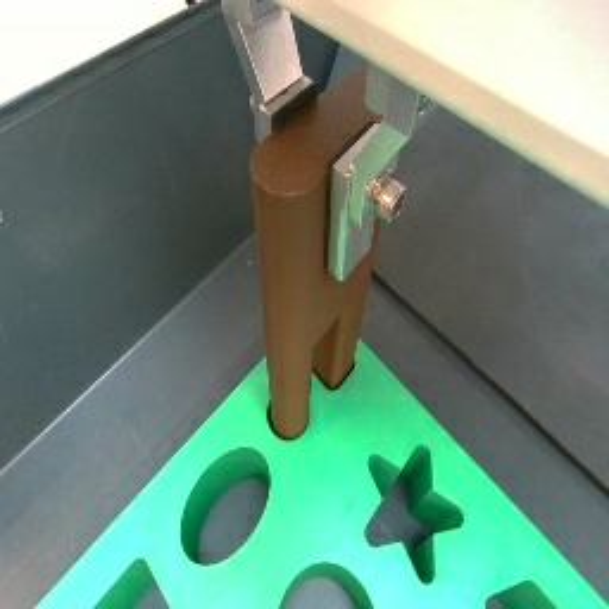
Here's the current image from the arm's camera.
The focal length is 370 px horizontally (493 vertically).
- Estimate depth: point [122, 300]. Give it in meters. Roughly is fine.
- 0.28 m.
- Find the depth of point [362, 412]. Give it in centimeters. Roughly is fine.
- 23 cm.
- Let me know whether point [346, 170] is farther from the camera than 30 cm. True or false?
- False.
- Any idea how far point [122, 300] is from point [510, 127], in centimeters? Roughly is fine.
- 28 cm.
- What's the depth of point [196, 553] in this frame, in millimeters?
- 233 mm.
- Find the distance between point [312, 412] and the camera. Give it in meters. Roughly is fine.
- 0.23 m.
